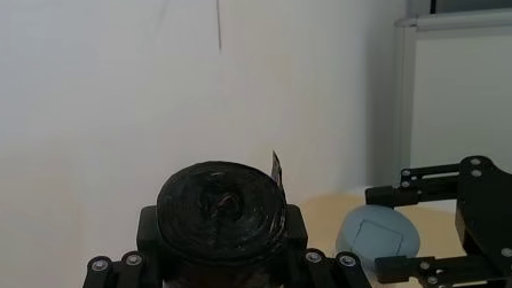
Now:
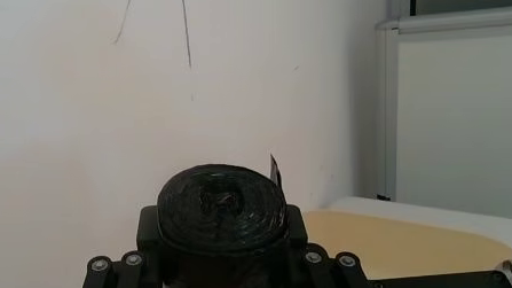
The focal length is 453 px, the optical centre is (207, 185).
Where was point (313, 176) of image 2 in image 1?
[329, 165]
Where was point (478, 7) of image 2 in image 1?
[497, 8]
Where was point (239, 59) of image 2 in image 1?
[264, 48]
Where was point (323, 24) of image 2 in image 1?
[343, 19]
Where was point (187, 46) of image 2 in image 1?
[218, 33]
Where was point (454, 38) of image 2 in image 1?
[470, 36]
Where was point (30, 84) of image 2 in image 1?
[85, 58]
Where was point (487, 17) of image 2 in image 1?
[503, 16]
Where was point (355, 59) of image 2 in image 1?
[374, 55]
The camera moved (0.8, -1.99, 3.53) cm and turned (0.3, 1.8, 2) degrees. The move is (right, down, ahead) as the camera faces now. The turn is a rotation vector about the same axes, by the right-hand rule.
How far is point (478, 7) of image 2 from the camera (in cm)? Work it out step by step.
Match in image 1: (497, 8)
Lens distortion: small
With the camera's turn undone = (497, 8) rotated by (-0.3, -1.8, -2) degrees = (471, 5)
Disparity in x = 471 - 478 = -7 px, too small to triangulate
Estimated depth: about 85.4 cm
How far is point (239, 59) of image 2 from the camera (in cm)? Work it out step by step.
Match in image 1: (264, 48)
Lens distortion: small
With the camera's turn undone = (264, 48) rotated by (-0.3, -1.8, -2) degrees = (245, 49)
Disparity in y = 49 - 59 = -10 px
Pixels from centre = 49 - 185 = -136 px
Depth = (focal length * move down - pixels from centre * move ahead) / disparity = (453 * (-1.99) - (-136) * 3.53) / (-10) = (-901.47 - (-480.08)) / (-10) = -421.39 / (-10) = 42.1 cm
